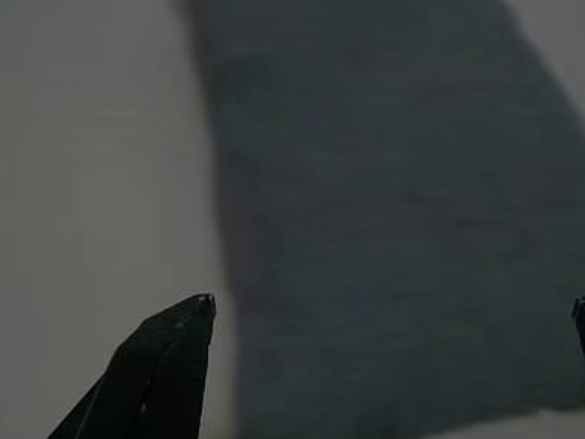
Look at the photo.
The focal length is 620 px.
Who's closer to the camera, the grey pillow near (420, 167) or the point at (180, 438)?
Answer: The point at (180, 438).
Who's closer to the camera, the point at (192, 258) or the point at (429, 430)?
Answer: The point at (429, 430).
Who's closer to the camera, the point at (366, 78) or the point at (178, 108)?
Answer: The point at (366, 78).
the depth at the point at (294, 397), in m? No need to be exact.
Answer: 0.28 m.
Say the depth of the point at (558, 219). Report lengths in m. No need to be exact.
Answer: 0.32 m.
